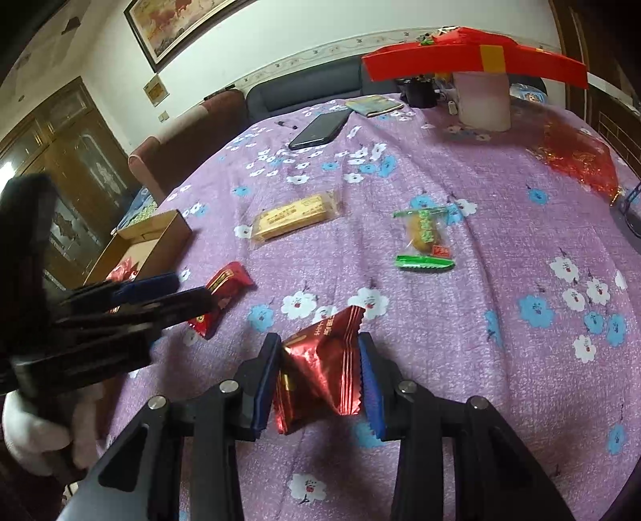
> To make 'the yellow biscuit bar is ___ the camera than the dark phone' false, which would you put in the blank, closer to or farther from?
Farther from
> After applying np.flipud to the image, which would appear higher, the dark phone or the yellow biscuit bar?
The yellow biscuit bar
